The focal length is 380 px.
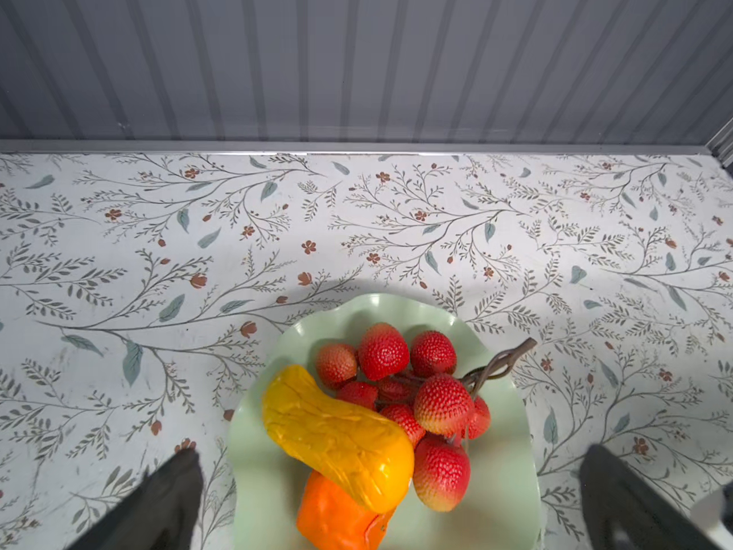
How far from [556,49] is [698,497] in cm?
50.0

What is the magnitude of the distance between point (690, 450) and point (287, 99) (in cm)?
58.6

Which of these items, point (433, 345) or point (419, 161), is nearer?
point (433, 345)

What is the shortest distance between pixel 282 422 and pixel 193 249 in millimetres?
239

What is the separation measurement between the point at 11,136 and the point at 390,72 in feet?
1.59

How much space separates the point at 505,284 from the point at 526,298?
2.8 cm

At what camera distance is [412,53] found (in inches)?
18.55

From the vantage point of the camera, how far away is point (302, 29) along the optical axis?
43.3cm

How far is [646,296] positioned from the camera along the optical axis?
1.506ft

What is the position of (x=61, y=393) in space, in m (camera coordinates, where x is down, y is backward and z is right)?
(0.090, -0.341, -0.251)

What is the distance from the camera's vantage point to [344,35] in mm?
444

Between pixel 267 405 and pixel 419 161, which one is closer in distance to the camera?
pixel 267 405

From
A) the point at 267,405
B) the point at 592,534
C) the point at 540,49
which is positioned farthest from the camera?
the point at 540,49

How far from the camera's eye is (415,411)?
0.26 metres

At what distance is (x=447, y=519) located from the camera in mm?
313

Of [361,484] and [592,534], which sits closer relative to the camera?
[592,534]

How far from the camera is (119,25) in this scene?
1.347 ft

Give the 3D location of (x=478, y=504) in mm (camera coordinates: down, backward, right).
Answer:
(167, -308, 89)

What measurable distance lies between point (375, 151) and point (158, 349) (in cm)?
36.2

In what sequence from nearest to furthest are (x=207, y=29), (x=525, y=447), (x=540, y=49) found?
(x=525, y=447)
(x=207, y=29)
(x=540, y=49)

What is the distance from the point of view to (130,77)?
0.46m

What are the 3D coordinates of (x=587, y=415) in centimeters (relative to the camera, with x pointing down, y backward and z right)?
(13.0, -37.7, 22.0)

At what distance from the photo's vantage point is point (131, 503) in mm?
79
